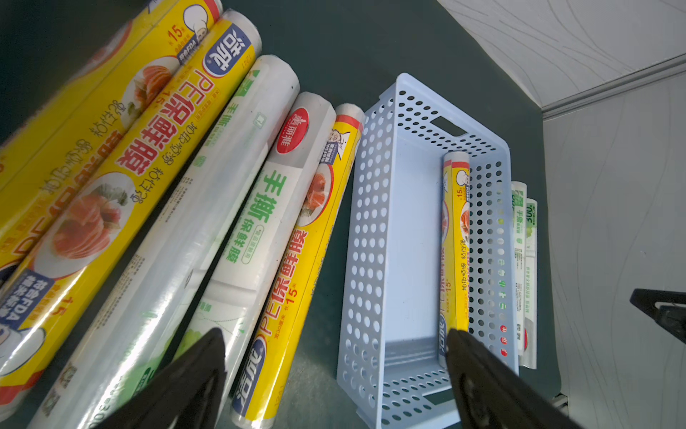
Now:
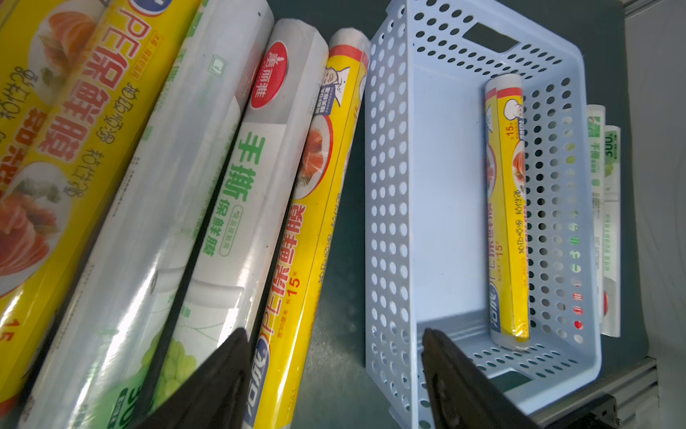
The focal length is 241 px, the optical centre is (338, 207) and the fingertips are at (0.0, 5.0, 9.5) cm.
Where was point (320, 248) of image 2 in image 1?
[315, 267]
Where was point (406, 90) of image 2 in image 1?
[390, 156]
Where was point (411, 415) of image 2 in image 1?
[376, 415]
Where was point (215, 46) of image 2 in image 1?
[257, 105]
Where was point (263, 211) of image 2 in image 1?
[278, 231]
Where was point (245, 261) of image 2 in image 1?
[260, 269]
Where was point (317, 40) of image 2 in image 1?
[330, 111]
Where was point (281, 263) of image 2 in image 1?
[282, 276]
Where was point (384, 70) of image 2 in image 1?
[374, 137]
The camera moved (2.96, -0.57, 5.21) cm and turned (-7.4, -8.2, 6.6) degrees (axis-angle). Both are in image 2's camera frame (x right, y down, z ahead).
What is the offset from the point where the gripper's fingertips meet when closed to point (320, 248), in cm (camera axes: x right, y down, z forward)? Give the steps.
In image 1: (315, 267)
Lens distortion: small
With the camera's turn undone = (315, 267) rotated by (7.4, 8.2, -6.6) degrees = (355, 235)
Disparity in x = 355 − 320 = 35 px
Pixels from centre = 355 − 338 = 17 px
Depth = (focal length × move right − pixels from centre × move ahead) / disparity = (241 × 2.96 − 17 × 5.21) / 35 = (713.36 − 88.57) / 35 = 624.79 / 35 = 17.9 cm
Right of the camera ≈ -1.4 cm
Down from the camera ≈ 2.8 cm
From the fingertips = (right, down, depth) − fingertips = (-1.4, 2.8, 17.9) − (0.0, 5.0, 9.5) = (-1.4, -2.2, 8.4) cm
Between the fingers? no
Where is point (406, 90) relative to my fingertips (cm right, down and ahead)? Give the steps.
In image 1: (390, 156)
Lens distortion: small, but non-square pixels can throw off triangulation
Depth ≈ 17.9 cm
Right of the camera ≈ 5.0 cm
Down from the camera ≈ -8.1 cm
From the fingertips = (right, down, depth) − fingertips = (5.0, -8.1, 17.9) − (0.0, 5.0, 9.5) = (5.0, -13.1, 8.4) cm
Between the fingers? no
